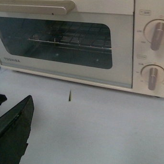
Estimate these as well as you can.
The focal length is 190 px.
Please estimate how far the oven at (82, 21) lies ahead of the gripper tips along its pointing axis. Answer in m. 0.196 metres
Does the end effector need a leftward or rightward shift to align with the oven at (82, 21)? left
